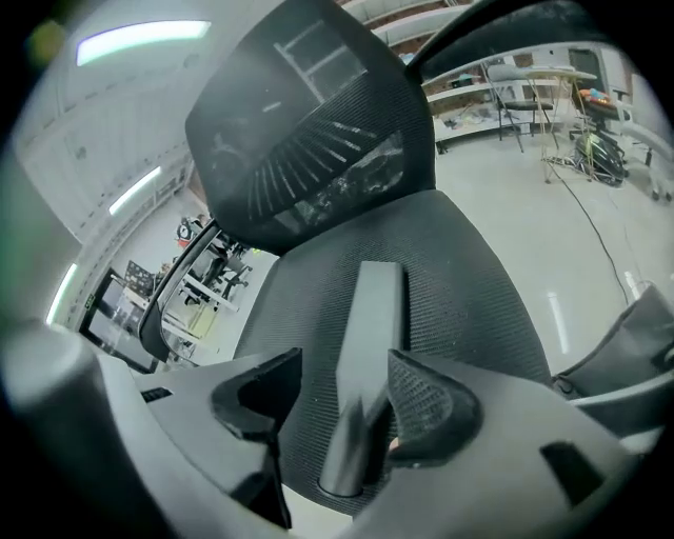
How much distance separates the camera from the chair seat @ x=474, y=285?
13.6 centimetres

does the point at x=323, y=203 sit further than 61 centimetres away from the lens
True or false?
false

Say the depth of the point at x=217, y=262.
172.7 centimetres

